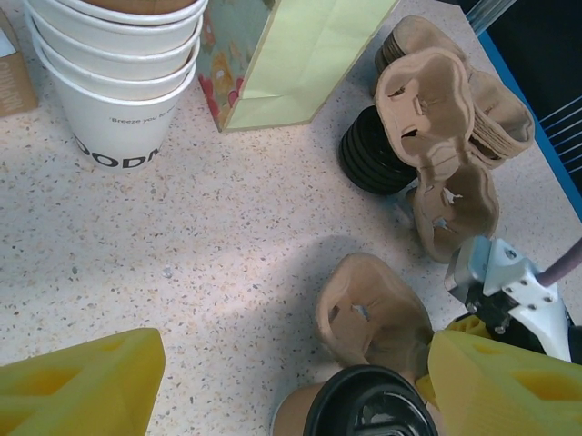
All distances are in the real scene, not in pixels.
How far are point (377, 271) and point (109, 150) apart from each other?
23.2cm

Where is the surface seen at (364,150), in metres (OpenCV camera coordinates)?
(0.072, -0.067, 0.350)

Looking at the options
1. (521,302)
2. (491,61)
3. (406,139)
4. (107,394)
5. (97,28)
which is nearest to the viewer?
(107,394)

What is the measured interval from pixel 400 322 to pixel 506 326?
0.118 metres

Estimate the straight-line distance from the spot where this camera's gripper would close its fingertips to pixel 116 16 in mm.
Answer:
150

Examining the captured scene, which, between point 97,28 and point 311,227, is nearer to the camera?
point 97,28

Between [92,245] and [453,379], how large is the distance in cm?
26.1

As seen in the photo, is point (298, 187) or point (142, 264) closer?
point (142, 264)

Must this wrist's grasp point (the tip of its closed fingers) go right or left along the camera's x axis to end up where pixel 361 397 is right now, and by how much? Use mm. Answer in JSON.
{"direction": "right", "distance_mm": 37}

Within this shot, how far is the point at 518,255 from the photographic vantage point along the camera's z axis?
21.5 centimetres

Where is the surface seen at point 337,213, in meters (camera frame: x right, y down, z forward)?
(0.049, -0.005, 0.371)

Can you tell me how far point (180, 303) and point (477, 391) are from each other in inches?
9.40

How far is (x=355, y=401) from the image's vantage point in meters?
0.191

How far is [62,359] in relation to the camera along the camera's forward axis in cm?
7.2

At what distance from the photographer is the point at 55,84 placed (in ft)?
0.671

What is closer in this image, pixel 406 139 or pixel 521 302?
pixel 521 302

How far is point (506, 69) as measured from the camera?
0.704m

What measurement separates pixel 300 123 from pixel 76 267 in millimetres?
259

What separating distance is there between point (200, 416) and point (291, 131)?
0.282m

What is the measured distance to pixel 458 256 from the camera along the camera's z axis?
22.4 cm

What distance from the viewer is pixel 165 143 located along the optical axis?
320 millimetres

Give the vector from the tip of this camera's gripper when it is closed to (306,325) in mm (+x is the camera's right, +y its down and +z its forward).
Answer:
(13, 60, 215)

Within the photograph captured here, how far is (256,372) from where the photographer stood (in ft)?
0.906

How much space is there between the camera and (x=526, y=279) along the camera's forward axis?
169mm

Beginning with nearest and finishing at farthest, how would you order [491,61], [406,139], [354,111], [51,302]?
[51,302] < [406,139] < [354,111] < [491,61]

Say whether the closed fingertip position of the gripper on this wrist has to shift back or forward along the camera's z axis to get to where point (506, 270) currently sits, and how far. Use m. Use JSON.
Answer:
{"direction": "forward", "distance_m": 0.099}

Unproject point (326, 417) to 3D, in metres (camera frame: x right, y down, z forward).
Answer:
(0.019, 0.108, 0.189)
